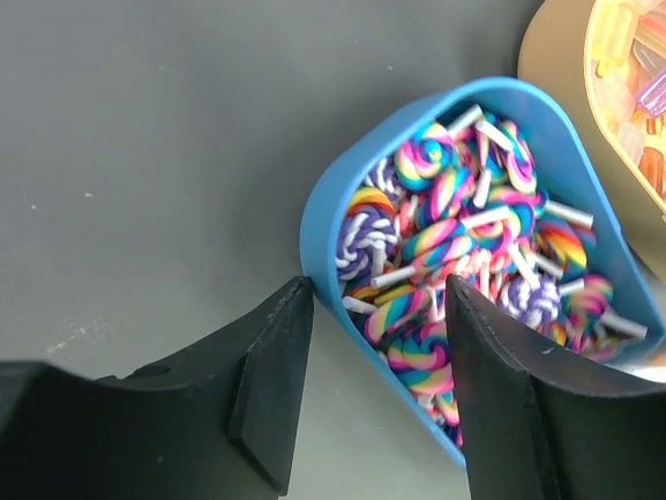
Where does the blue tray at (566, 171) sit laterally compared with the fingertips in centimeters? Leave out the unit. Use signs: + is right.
+6.7
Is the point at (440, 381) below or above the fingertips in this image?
below
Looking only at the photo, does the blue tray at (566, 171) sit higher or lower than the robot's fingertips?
higher
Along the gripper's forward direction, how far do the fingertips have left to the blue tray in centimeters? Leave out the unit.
3.8
